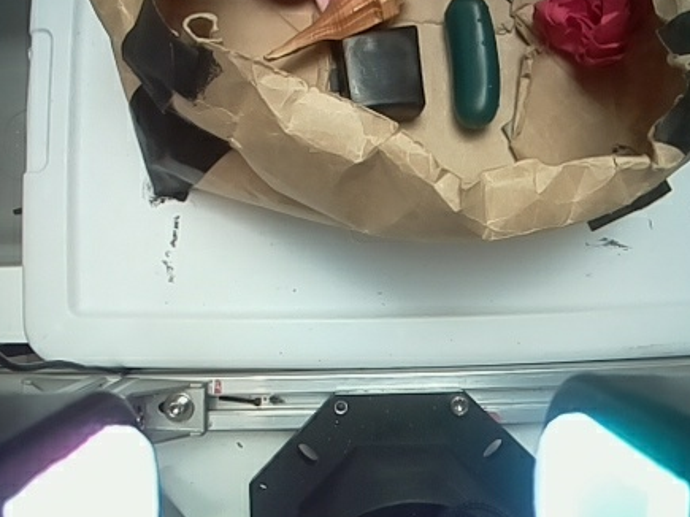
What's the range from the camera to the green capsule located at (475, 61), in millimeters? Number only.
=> 277
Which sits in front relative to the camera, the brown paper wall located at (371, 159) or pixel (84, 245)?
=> brown paper wall located at (371, 159)
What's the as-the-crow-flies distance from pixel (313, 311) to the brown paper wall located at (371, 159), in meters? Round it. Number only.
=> 0.12
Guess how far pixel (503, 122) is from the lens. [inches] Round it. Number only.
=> 12
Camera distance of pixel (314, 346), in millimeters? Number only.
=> 288
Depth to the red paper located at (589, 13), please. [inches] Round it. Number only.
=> 10
